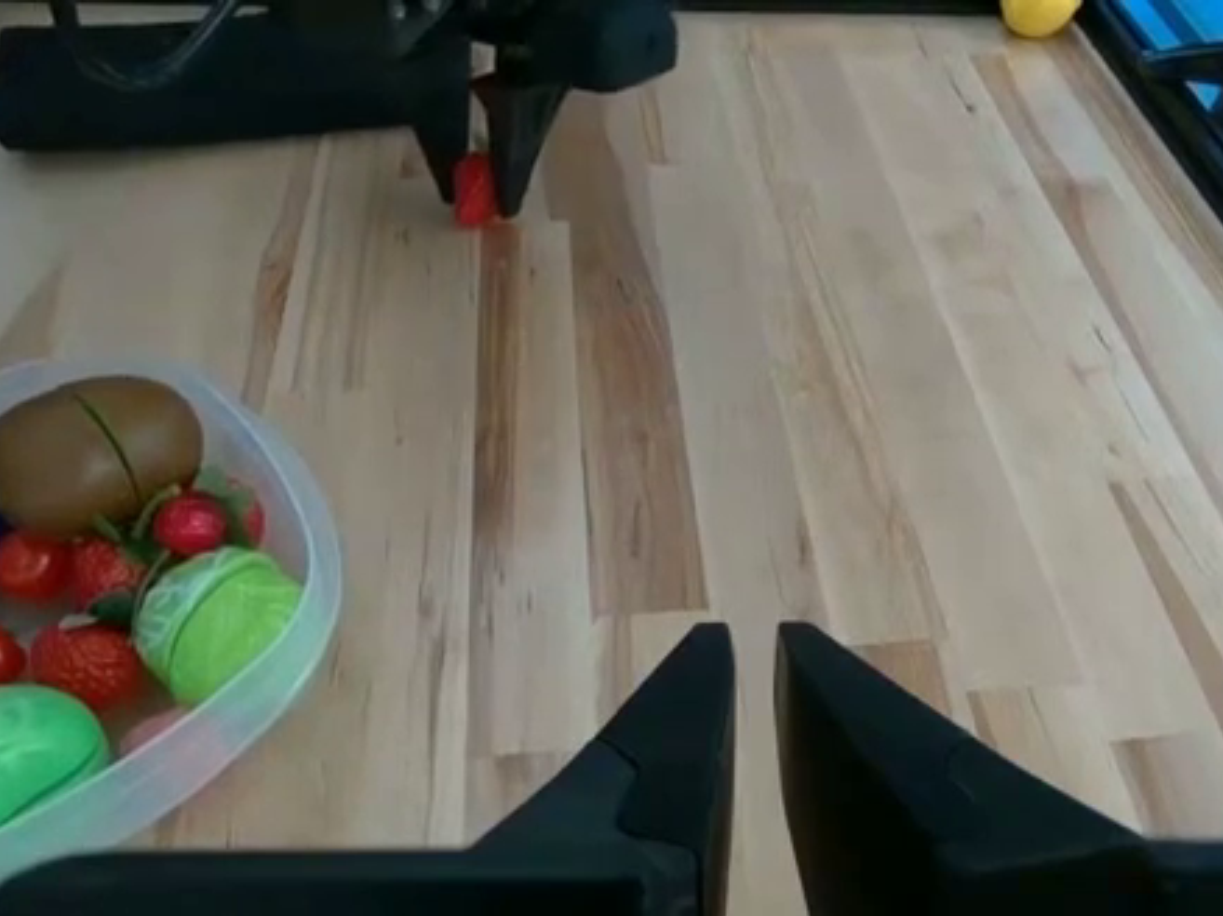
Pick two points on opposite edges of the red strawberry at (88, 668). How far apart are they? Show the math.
Physical size ≈ 3.3 cm
Opposite edges: (32, 668), (143, 668)
Size in the image = 143 - 32 = 111 px
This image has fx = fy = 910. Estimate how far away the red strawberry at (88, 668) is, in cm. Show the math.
Depth = focal length * physical size / size in the image = 910 * 3.3 / 111 = 27.1 cm
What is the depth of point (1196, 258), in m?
0.486
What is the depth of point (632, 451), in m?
0.380
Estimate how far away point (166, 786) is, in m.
0.253
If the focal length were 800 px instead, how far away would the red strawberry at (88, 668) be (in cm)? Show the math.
Depth = focal length * physical size / size in the image = 800 * 3.3 / 111 = 23.8 cm
